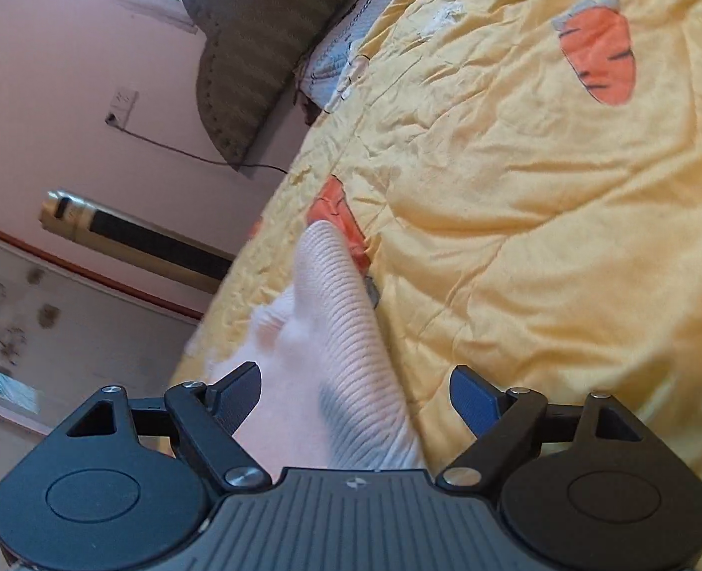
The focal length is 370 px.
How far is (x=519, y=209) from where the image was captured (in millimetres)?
156

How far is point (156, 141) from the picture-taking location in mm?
1152

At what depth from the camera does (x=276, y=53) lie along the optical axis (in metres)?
1.05

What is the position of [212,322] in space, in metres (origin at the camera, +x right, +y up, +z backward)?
(-0.256, -0.068, -0.651)

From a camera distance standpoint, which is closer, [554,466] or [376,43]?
[554,466]

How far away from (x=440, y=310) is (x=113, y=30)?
145.2 cm

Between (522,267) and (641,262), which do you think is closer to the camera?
(641,262)

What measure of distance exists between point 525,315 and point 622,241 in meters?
0.05

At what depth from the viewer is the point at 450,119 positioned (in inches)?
8.90

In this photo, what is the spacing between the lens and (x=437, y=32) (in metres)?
0.30

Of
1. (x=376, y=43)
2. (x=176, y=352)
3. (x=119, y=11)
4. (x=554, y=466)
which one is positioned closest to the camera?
(x=554, y=466)

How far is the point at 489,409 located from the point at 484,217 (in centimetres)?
10.6

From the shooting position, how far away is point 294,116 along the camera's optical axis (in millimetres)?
1203

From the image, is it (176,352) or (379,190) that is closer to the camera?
(379,190)

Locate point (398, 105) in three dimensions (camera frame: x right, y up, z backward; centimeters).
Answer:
(4.3, 16.6, -31.2)

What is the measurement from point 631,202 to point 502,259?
64mm

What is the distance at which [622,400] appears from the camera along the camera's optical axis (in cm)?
8.6

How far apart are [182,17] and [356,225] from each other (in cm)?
123.4

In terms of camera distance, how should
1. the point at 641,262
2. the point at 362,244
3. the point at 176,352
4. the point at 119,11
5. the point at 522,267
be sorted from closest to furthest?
1. the point at 641,262
2. the point at 522,267
3. the point at 362,244
4. the point at 119,11
5. the point at 176,352

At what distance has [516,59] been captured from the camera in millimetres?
186

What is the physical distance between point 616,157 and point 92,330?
1617 millimetres

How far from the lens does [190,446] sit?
6.7 centimetres

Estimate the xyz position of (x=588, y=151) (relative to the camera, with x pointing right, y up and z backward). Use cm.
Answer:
(10.2, 5.8, -12.8)
